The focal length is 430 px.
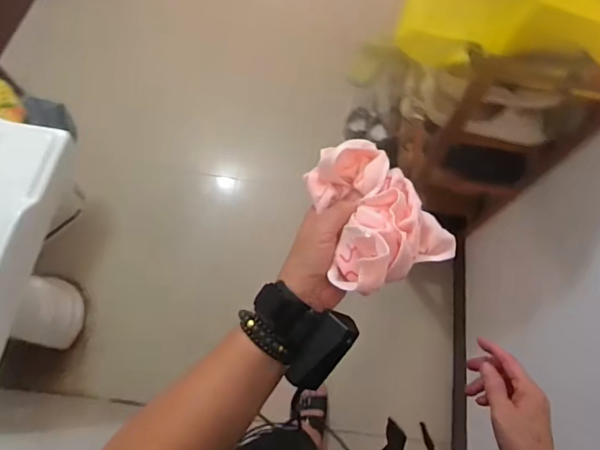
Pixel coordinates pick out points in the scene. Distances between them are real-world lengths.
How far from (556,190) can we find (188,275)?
4.535 ft

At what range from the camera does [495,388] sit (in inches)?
17.64

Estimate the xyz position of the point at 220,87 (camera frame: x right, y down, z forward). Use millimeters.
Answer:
(-315, -558, 1762)

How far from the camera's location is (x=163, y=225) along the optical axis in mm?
1770

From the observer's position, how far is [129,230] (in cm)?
171.2

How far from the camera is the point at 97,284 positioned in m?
1.588

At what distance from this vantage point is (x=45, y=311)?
1160mm

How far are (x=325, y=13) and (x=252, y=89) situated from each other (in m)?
0.417

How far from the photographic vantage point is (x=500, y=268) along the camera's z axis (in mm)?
993

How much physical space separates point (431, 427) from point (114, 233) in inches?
49.11

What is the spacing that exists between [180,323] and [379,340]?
0.858 m

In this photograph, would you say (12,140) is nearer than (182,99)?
Yes

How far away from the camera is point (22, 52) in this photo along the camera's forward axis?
1601 mm

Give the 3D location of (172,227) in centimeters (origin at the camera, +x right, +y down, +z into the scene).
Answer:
(-49.1, 0.4, 177.3)

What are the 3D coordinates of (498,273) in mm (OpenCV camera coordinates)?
(474, 114, 1000)

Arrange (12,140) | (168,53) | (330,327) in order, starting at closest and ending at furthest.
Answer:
(330,327), (12,140), (168,53)

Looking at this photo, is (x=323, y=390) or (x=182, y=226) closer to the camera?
(x=323, y=390)

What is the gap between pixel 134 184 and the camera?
1765 mm

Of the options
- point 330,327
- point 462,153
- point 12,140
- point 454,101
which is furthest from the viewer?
point 462,153

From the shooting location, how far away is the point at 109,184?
66.27 inches

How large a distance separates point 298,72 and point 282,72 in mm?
68

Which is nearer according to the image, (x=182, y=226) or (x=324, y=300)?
(x=324, y=300)

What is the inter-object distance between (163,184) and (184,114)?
0.956 feet
